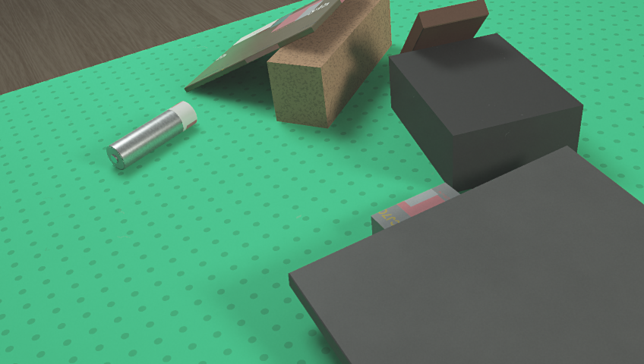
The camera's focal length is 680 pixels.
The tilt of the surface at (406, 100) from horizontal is 90 degrees.
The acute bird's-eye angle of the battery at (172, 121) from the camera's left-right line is 52 degrees.
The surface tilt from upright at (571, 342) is 82 degrees.
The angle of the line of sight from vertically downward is 54 degrees.
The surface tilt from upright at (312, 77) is 0 degrees.
